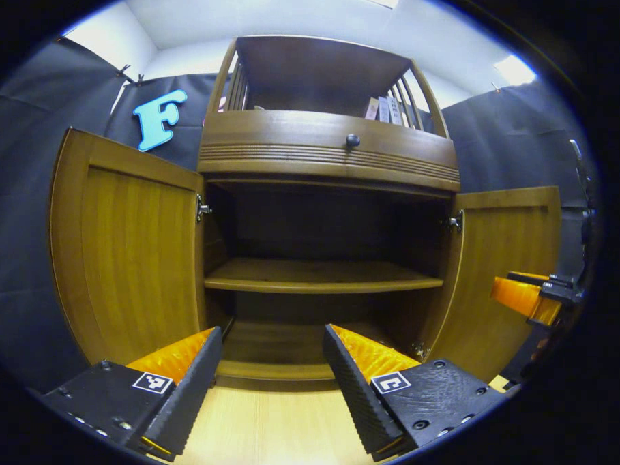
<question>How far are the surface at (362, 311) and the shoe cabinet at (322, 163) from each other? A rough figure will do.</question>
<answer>67cm</answer>
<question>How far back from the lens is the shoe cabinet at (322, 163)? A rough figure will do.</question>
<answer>35cm</answer>
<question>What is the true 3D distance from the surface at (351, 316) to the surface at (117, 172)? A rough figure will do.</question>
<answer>83cm</answer>
